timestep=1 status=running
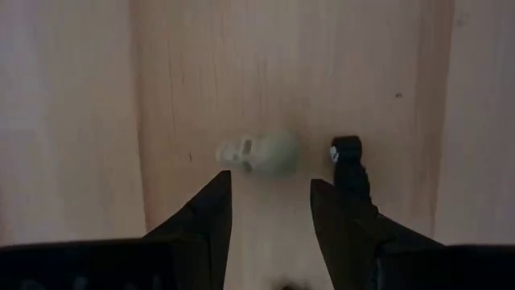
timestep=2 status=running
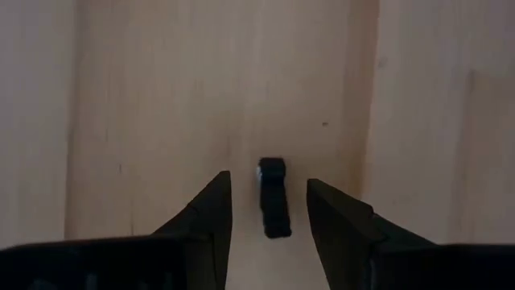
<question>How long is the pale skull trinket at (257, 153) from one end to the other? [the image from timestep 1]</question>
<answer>Maybe 38 millimeters.</answer>
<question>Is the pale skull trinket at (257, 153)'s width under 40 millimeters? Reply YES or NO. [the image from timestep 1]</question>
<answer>YES</answer>
